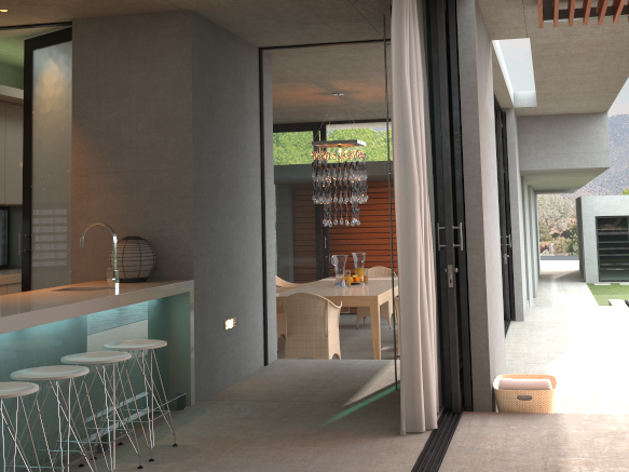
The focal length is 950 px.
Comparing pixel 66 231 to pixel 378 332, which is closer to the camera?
pixel 66 231

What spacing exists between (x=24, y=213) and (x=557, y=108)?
9440 mm

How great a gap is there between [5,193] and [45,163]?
1.09 meters

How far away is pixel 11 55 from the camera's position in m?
9.05

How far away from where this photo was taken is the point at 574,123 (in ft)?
52.0

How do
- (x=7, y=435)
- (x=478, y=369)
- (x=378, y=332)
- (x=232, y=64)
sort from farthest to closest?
(x=378, y=332)
(x=232, y=64)
(x=478, y=369)
(x=7, y=435)

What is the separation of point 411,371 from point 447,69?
7.29 ft

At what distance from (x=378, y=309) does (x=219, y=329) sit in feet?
10.4

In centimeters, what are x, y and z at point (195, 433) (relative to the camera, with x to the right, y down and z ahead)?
(-75, 123, 628)

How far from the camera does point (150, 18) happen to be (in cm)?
728

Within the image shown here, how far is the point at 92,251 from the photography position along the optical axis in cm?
743

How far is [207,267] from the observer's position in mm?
7529

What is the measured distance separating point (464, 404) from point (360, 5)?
3.02 meters

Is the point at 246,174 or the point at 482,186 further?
the point at 246,174

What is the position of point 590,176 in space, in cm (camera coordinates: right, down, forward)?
(586, -125, 2013)

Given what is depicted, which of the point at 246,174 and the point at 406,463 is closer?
the point at 406,463

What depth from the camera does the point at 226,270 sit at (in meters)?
7.95

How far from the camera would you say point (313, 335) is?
33.2ft

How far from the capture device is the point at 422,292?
6171 mm

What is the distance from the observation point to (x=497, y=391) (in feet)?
22.2

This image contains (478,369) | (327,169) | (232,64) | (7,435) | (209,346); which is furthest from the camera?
(327,169)

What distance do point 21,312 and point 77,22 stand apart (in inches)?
128

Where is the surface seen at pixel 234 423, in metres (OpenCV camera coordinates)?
(-0.52, 1.22, 6.53)
